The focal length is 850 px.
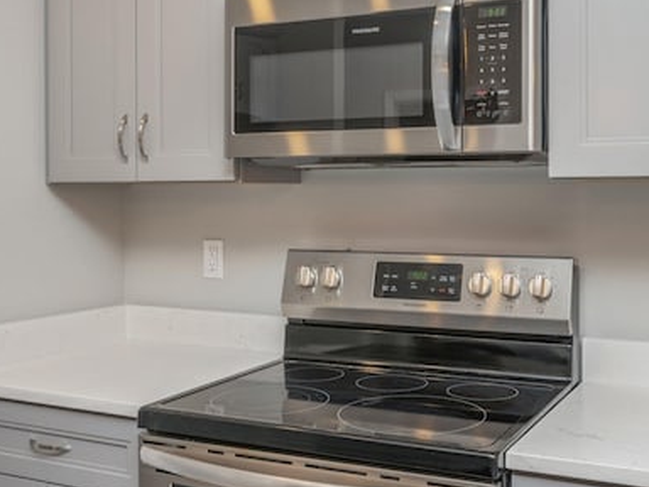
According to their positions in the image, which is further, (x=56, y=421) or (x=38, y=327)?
(x=38, y=327)

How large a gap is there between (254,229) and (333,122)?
62cm

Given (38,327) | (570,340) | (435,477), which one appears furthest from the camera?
(38,327)

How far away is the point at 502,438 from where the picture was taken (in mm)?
1486

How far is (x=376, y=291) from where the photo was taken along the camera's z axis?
2.11m

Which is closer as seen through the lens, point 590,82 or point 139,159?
point 590,82

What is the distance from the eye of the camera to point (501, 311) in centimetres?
195

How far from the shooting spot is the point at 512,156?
1853 millimetres

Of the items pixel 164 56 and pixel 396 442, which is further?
pixel 164 56

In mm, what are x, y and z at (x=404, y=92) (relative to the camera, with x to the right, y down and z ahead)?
(172, -324, 1807)

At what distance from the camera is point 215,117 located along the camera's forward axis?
2080 mm

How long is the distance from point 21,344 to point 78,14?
87cm

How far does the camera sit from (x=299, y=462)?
62.0 inches

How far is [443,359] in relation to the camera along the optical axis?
2033 mm

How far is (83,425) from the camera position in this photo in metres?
1.89

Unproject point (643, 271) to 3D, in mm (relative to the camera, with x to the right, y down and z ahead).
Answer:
(730, 64, 1906)

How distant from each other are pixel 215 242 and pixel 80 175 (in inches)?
16.7

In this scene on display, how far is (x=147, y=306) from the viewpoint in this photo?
2.60 m

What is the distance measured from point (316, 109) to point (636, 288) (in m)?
0.84

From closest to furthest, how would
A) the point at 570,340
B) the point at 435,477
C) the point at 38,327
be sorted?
the point at 435,477, the point at 570,340, the point at 38,327

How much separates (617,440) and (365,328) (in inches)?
31.3

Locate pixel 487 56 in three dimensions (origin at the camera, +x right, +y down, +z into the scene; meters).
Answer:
(0.33, -0.38, 1.70)

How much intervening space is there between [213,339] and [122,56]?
82 centimetres
